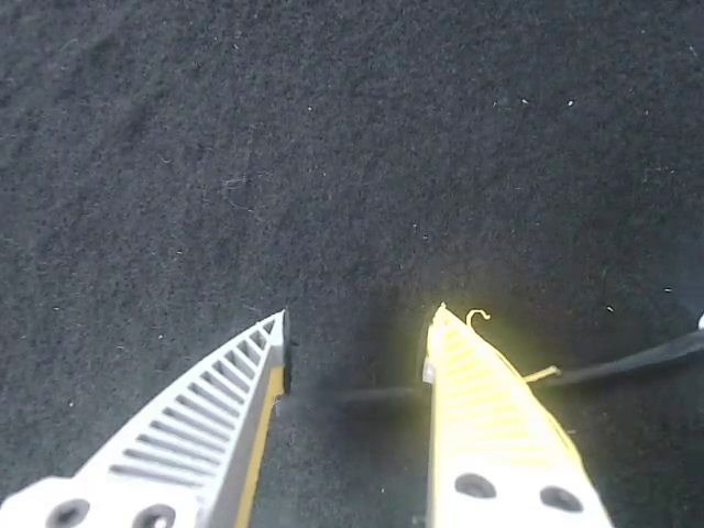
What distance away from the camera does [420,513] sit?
0.478ft

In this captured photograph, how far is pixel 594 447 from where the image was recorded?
0.147 meters

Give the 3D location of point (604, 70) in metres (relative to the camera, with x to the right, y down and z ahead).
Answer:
(0.091, -0.063, 0.172)

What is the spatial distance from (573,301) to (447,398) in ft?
0.257

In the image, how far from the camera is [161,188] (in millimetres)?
170

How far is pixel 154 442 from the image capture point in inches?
3.26

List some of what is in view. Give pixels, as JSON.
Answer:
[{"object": "thin black cable", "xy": [649, 354]}]

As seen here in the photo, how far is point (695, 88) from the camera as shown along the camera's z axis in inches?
6.67

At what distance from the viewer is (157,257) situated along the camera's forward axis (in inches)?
6.50

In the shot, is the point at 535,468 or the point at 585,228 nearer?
the point at 535,468

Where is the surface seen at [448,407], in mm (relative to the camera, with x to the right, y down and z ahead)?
(21, 29, 97)

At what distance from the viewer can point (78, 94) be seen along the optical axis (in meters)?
0.177

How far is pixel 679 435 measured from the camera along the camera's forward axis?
0.482 ft

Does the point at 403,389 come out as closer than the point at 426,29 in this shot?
Yes

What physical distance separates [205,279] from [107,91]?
0.253 feet

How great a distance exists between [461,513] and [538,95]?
0.472 feet

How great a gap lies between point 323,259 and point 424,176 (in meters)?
0.043

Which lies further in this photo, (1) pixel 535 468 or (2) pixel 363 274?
(2) pixel 363 274
